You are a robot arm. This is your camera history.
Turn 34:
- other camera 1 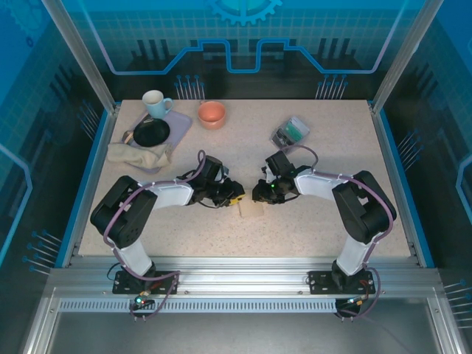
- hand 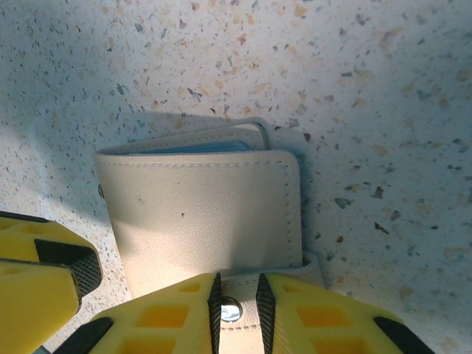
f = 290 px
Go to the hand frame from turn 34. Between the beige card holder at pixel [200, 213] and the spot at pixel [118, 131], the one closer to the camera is the beige card holder at pixel [200, 213].
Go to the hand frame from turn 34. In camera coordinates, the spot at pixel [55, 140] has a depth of 16 centimeters.
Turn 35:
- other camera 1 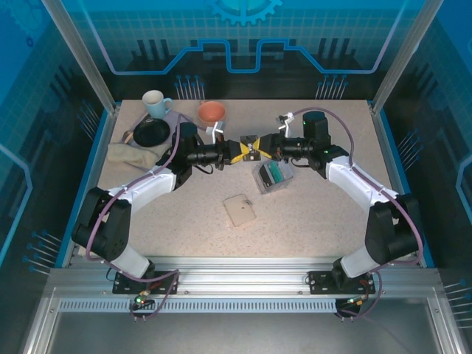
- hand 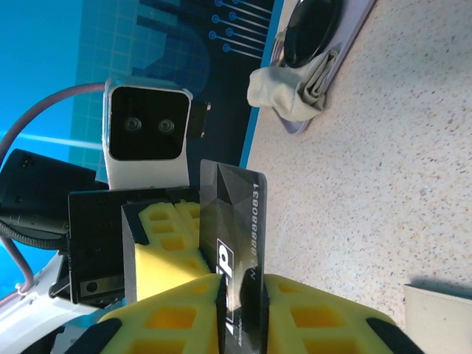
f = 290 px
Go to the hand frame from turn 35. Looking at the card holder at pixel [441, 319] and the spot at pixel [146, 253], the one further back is the card holder at pixel [441, 319].
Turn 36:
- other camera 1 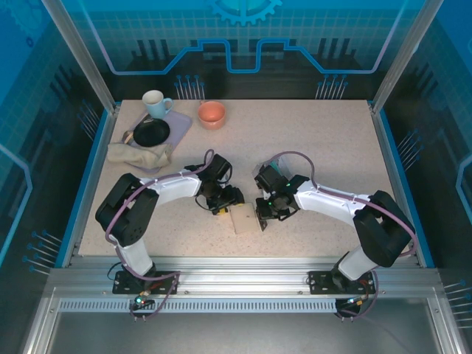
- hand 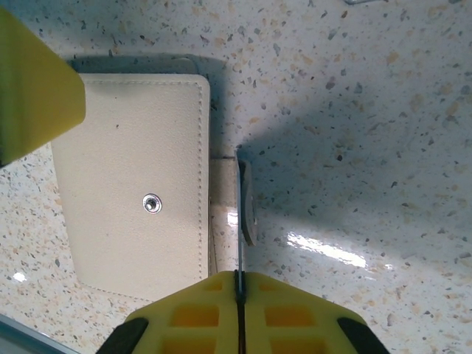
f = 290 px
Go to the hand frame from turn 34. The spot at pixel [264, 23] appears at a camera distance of 8 centimeters.
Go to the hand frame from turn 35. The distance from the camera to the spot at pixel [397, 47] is 34 centimeters.
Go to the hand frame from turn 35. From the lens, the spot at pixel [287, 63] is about 53 centimeters away.
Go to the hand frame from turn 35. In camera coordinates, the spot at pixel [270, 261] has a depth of 55 centimeters.
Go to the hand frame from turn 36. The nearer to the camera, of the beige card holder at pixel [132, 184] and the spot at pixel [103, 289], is the beige card holder at pixel [132, 184].
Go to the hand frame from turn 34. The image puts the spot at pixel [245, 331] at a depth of 10 centimeters.
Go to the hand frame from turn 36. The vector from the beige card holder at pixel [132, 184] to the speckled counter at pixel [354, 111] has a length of 9 centimeters.
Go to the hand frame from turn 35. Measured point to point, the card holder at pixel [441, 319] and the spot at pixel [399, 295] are 4 centimeters apart.
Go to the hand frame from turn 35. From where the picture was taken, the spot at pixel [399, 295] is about 30 centimeters away.
